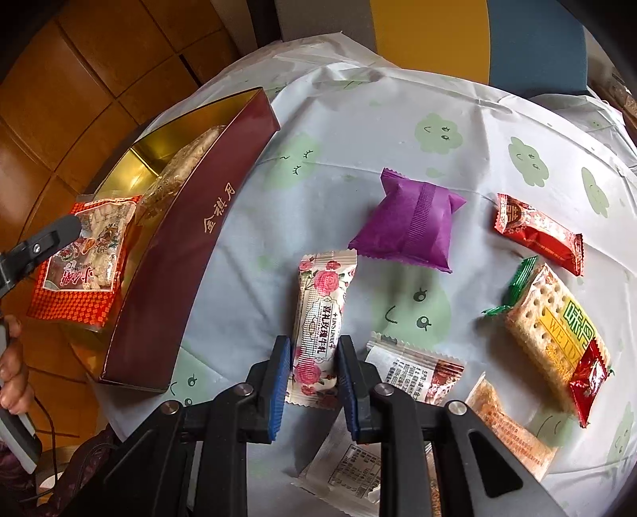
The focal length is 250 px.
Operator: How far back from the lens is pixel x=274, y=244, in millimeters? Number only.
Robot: 158
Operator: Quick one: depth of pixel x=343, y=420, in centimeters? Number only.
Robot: 9.7
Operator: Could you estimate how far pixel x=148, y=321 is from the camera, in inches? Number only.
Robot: 4.7
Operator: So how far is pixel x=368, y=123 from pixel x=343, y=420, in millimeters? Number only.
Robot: 231
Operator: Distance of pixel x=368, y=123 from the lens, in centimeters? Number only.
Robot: 18.9
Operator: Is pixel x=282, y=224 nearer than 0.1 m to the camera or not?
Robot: no
